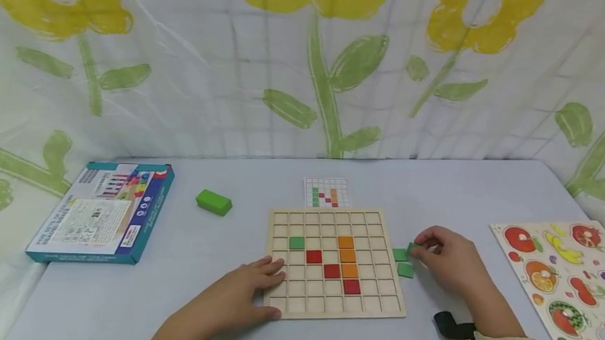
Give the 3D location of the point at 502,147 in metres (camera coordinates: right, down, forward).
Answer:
(0.456, -0.058, 0.753)

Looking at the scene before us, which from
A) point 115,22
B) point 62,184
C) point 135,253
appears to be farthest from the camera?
point 62,184

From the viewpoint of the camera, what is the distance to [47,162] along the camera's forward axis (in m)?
0.58

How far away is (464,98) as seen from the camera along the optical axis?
0.64 m

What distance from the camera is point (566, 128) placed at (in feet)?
2.24

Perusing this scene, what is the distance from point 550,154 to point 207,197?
75.2 centimetres

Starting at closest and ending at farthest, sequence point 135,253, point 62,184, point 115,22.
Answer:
point 115,22 → point 135,253 → point 62,184

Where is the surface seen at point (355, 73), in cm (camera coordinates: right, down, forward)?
(9.2, -18.5, 57.6)

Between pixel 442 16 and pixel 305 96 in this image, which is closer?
pixel 442 16

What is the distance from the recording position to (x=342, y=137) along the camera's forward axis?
702 mm

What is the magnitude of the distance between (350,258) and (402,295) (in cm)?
10.3

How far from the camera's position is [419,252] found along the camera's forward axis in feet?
1.79

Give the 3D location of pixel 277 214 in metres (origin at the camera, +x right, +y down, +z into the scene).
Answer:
(-0.047, 0.095, 0.647)

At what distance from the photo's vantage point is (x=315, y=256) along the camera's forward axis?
582mm

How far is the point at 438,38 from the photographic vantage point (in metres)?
0.54

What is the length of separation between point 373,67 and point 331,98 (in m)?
0.11

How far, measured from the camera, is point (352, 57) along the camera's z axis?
1.820 feet

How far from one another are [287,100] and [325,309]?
1.332 ft

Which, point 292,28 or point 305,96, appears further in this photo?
point 305,96

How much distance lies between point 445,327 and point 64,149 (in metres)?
0.72

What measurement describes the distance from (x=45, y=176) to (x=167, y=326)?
1.226 feet

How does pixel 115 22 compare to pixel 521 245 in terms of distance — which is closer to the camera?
pixel 115 22

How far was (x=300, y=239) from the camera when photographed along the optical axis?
605 millimetres
